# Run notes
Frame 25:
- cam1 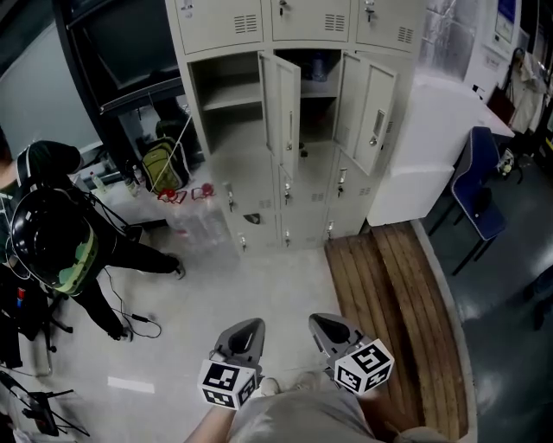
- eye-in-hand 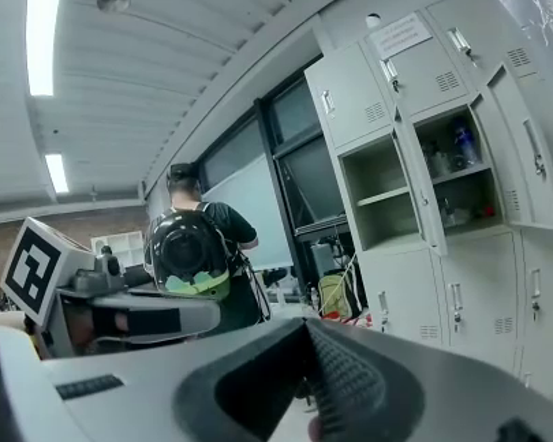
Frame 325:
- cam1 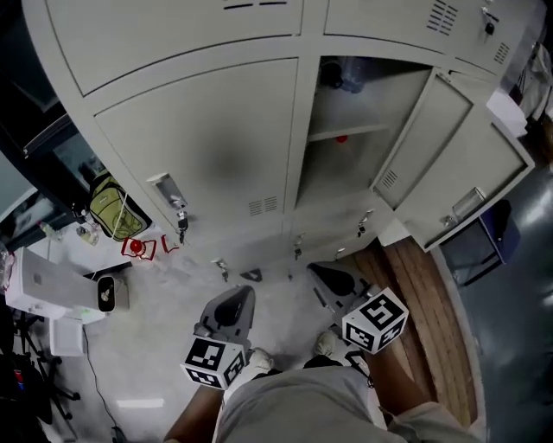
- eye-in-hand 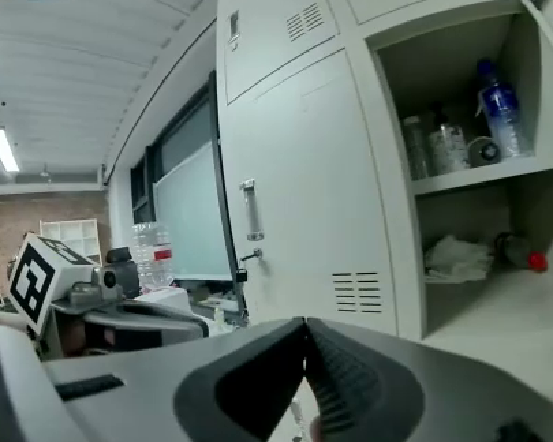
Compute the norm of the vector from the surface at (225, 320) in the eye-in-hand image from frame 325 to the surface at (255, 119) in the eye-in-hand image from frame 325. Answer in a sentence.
The real-world distance between the surface at (225, 320) in the eye-in-hand image from frame 325 and the surface at (255, 119) in the eye-in-hand image from frame 325 is approximately 178.7 cm.
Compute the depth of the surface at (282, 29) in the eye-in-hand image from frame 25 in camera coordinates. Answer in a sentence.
The estimated depth of the surface at (282, 29) in the eye-in-hand image from frame 25 from the camera is 144.2 cm.
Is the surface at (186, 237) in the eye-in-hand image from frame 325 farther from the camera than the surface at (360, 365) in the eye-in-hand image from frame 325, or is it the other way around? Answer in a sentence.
Between the surface at (186, 237) in the eye-in-hand image from frame 325 and the surface at (360, 365) in the eye-in-hand image from frame 325, the greater distance from the camera belongs to the surface at (186, 237) in the eye-in-hand image from frame 325.
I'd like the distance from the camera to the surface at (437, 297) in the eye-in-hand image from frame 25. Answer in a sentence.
The surface at (437, 297) in the eye-in-hand image from frame 25 has a depth from the camera of 60.6 cm.
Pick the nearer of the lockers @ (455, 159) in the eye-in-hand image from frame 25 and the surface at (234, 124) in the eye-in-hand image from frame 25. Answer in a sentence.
Of the lockers @ (455, 159) in the eye-in-hand image from frame 25 and the surface at (234, 124) in the eye-in-hand image from frame 25, the lower depth value goes to the lockers @ (455, 159) in the eye-in-hand image from frame 25.
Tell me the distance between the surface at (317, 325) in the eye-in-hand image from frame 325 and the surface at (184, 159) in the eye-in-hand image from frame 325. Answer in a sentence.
From the surface at (317, 325) in the eye-in-hand image from frame 325 to the surface at (184, 159) in the eye-in-hand image from frame 325 it is 250.3 cm.
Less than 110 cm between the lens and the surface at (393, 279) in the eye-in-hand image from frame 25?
yes
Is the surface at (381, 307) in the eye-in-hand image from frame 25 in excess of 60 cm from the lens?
yes
